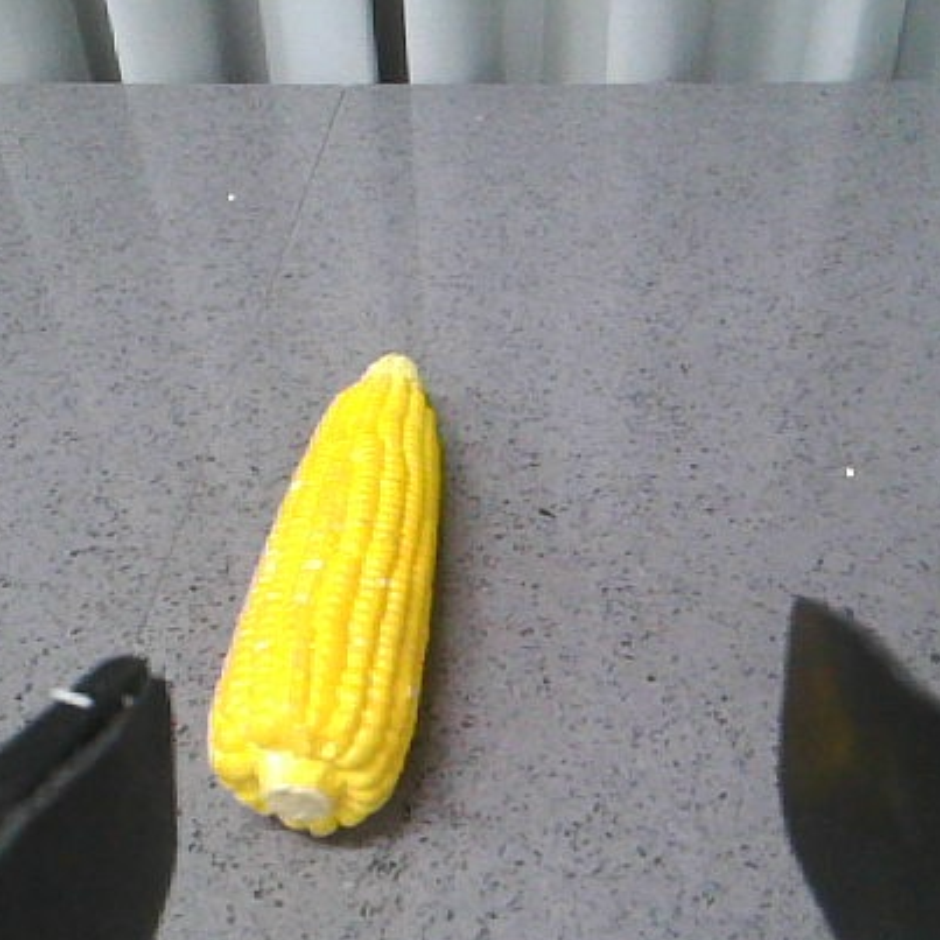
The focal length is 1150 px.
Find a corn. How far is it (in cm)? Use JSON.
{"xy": [316, 693], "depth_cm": 27.3}
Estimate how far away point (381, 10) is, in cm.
66.5
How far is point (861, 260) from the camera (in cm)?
50.7
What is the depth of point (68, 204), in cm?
56.6
